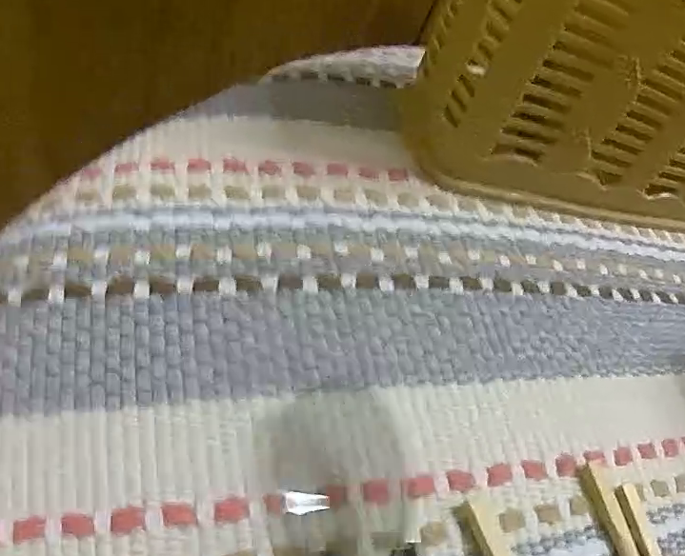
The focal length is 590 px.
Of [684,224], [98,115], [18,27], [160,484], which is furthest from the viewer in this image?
[98,115]

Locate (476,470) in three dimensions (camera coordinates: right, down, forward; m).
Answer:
(0.037, 0.053, 0.153)

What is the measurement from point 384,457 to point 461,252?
0.291 ft

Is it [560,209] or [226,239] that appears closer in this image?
[226,239]

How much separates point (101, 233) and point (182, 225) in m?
0.026

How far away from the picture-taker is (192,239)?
18.1 centimetres

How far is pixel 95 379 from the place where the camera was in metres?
0.142

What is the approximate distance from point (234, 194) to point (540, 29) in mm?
118

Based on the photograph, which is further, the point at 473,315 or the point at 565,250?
the point at 565,250

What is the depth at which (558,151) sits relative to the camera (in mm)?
221

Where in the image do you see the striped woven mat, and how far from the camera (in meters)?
(182, 355), 0.153 meters

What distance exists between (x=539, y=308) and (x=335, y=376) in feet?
0.279

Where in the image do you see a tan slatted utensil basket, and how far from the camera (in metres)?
(620, 41), 0.179 metres

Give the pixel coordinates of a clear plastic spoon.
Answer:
(344, 460)

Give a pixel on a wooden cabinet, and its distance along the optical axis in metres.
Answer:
[87, 79], 0.349 metres

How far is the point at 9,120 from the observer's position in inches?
14.01

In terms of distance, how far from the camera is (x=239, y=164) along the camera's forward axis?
0.208 m

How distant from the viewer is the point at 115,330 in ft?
0.503

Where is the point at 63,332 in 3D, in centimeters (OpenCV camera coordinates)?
(-7.7, 1.2, 14.8)

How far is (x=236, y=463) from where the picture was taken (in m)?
0.138

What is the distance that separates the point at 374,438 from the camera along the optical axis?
0.152 m
